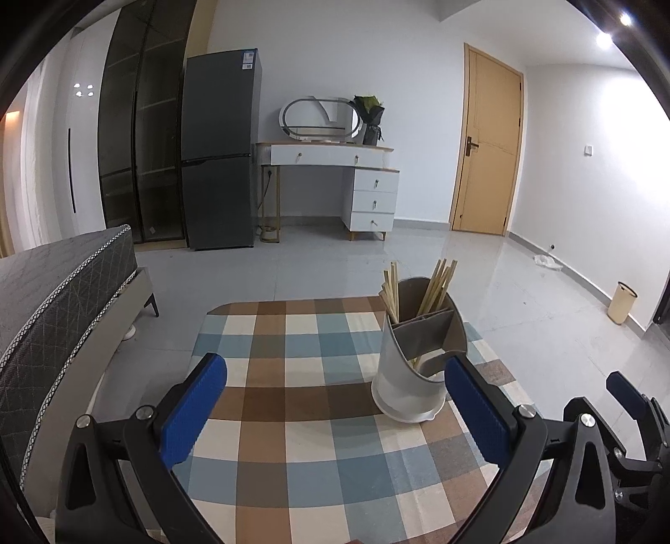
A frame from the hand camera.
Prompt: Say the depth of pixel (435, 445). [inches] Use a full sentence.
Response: Relative to the camera, pixel (435, 445) sits at a depth of 11.2 inches.

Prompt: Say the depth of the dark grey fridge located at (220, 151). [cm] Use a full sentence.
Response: The dark grey fridge located at (220, 151) sits 134.0 centimetres from the camera.

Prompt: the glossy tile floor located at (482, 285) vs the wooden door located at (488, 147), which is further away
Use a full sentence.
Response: Of the glossy tile floor located at (482, 285) and the wooden door located at (488, 147), the one farther from the camera is the wooden door.

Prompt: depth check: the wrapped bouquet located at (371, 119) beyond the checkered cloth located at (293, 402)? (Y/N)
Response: Y

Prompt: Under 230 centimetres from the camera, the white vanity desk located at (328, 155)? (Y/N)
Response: Y

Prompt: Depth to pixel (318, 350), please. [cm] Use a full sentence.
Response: Seen from the camera, pixel (318, 350) lies at a depth of 44.6 centimetres.

